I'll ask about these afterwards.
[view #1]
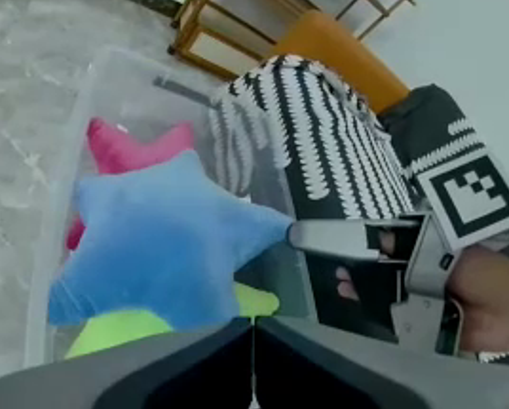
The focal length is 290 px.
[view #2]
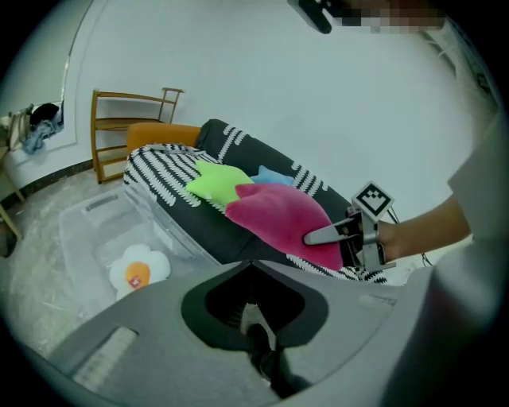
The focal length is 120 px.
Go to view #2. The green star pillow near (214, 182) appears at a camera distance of 439 mm.
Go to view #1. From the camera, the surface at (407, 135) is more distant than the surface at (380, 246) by 787 mm.
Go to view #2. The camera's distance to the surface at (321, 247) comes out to 197 mm.
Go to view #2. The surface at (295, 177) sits 820 mm from the camera.
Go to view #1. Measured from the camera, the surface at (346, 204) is 585 mm away.
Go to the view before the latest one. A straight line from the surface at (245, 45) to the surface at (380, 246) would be 1414 mm long.
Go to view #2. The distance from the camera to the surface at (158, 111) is 879 mm.
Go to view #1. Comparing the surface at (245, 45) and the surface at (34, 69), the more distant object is the surface at (245, 45).
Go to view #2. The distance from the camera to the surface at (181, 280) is 65 mm.
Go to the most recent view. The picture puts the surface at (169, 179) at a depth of 497 mm.
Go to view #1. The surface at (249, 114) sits 723 mm from the camera.
